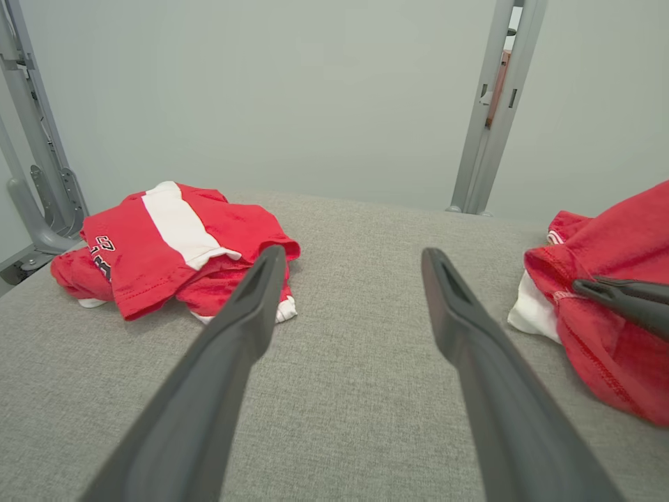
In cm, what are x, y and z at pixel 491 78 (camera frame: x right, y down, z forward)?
(29.9, -32.9, 62.2)

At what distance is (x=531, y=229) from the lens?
41.8cm

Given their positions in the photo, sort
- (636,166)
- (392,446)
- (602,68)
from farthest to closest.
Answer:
(636,166)
(602,68)
(392,446)

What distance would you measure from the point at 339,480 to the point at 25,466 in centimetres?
17.7

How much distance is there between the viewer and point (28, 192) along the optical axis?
0.803 meters

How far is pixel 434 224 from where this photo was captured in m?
0.415

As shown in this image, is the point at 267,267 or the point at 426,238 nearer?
the point at 267,267

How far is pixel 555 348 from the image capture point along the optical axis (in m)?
0.253

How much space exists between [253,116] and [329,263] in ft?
1.753

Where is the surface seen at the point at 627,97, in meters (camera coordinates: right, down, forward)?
(0.543, -0.283, 0.587)

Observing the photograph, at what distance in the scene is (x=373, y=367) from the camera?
23.9cm

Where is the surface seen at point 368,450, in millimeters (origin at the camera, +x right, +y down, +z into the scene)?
(20, 115, 198)

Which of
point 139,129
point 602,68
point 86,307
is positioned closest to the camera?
point 86,307

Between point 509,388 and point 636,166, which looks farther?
point 636,166

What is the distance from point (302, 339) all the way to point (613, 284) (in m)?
0.221

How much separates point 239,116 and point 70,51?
1.312 ft

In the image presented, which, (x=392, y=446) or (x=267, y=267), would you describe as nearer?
(x=267, y=267)

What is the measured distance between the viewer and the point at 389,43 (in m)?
0.619

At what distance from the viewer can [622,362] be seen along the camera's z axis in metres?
0.220

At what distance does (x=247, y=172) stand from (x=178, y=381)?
79.8 cm

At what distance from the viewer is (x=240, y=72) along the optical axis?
690mm

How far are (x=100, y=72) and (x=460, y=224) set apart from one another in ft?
2.732

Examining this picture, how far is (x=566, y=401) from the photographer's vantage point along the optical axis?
0.220m
